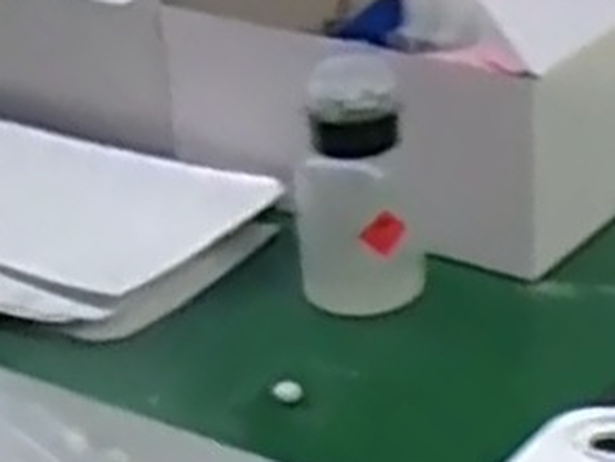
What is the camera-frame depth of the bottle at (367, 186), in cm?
75.0
